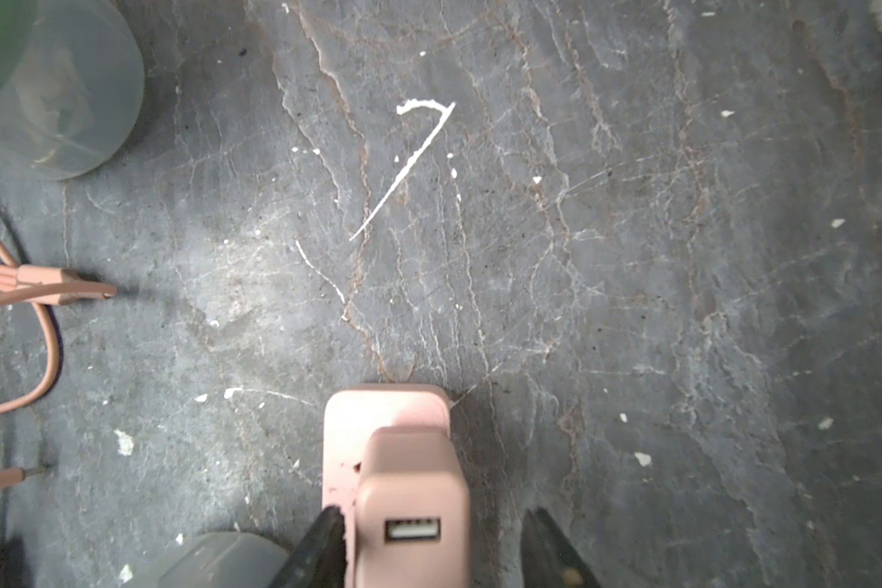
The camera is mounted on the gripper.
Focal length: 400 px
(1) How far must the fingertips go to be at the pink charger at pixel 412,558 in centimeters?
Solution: Measured at the fingertips, my distance to the pink charger at pixel 412,558 is 1.6 cm.
